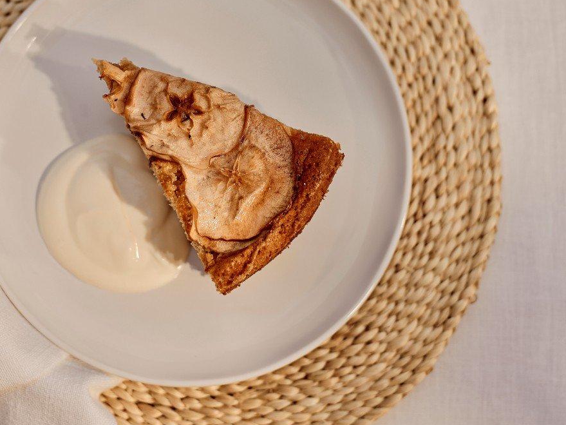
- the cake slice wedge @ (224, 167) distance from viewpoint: 67.4 cm
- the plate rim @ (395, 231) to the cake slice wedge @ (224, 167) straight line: 10.4 cm
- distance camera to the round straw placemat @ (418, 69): 73.6 cm
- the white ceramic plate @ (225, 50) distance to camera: 73.8 cm
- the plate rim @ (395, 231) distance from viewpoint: 69.6 cm
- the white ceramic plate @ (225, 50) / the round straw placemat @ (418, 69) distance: 11.3 cm
